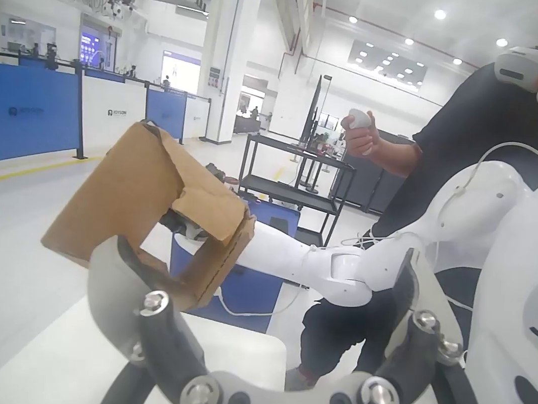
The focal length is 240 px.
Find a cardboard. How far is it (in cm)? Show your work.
Pixel: (147, 175)
Edges: (88, 177), (226, 275)
Size in pixels = sqrt((226 - 88)**2 + (275 - 177)**2) = 169 px
Real size ~ 8.8 cm
Distance = focal length * real size / size in pixels = 240 * 8.8 / 169 = 12.5 cm
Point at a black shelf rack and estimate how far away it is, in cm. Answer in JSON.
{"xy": [273, 189], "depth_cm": 186.9}
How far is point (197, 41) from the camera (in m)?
5.516
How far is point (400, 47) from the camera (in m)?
5.684
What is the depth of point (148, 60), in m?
5.553
